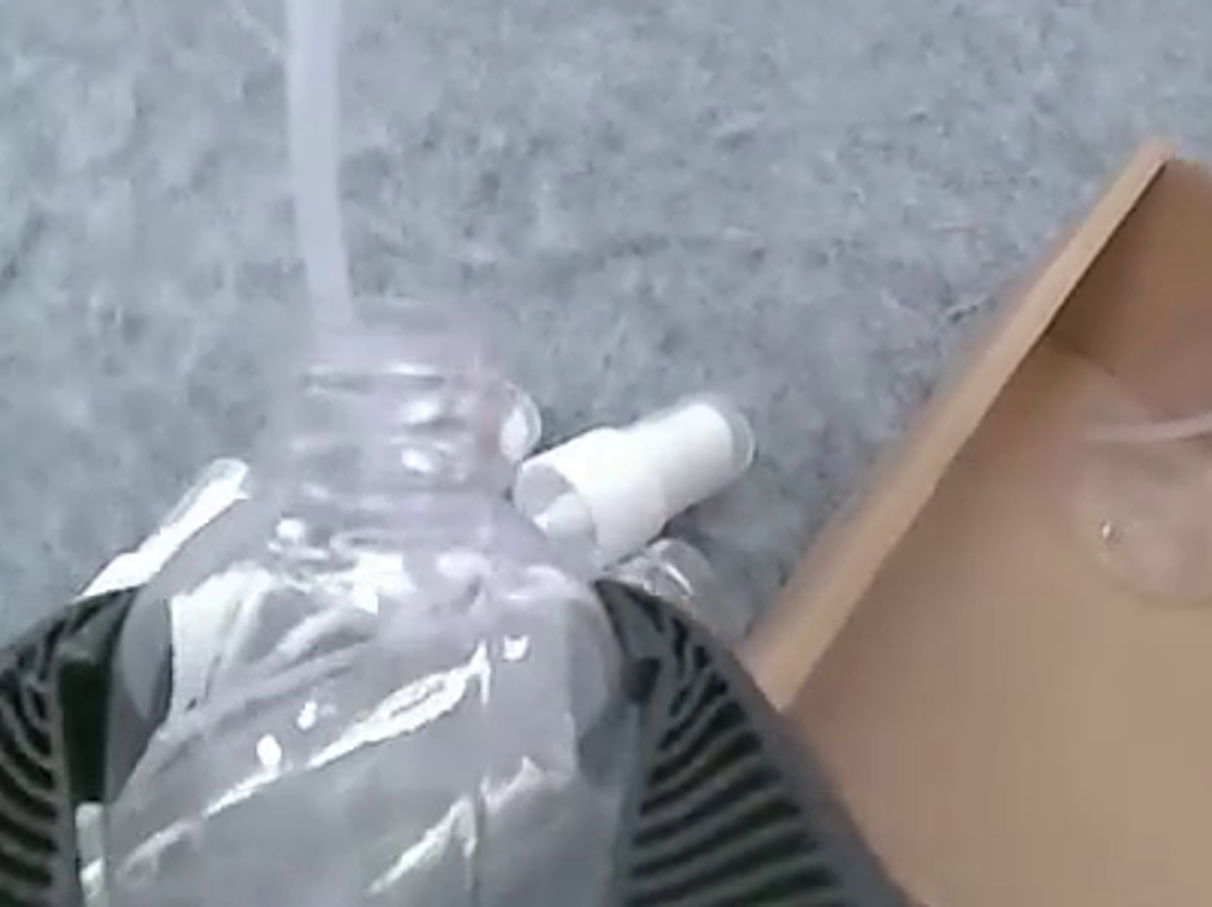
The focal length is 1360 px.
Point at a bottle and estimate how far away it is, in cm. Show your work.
Position in the image: (364, 793)
Edge pixels: (113, 718), (627, 718)
Size in the image = 627 − 113 = 514 px
Physical size ≈ 4.4 cm
Distance from the camera = focal length × physical size / size in the image = 1360 × 4.4 / 514 = 11.6 cm
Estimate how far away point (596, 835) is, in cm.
11.6
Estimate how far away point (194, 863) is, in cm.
11.3
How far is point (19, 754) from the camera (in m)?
0.10
